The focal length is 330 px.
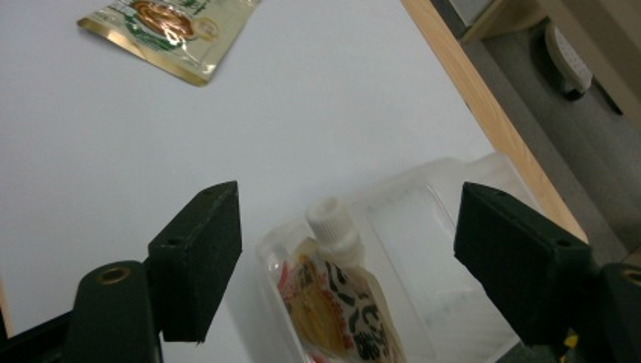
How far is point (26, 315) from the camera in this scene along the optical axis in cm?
21.9

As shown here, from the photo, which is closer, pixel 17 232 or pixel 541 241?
pixel 541 241

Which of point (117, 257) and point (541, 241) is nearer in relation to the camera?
point (541, 241)

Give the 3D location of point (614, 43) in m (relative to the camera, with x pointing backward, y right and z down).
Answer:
(-1.073, 0.967, -0.453)

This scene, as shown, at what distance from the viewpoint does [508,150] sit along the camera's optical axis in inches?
17.94

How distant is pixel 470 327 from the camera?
0.30m

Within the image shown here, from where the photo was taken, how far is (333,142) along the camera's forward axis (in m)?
0.35

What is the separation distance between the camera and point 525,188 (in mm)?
287

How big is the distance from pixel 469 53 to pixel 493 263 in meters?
1.66

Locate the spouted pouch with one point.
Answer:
(337, 301)

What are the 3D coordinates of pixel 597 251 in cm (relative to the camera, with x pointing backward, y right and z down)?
(-127.1, 108.3, 27.6)

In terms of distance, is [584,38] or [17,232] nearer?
[17,232]

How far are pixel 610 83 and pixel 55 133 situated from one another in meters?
1.51

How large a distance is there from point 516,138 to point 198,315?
1.682ft

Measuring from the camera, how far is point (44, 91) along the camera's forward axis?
0.907 ft

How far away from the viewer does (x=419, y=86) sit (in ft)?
1.37

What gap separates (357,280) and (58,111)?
289 mm

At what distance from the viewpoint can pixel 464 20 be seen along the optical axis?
1449 mm
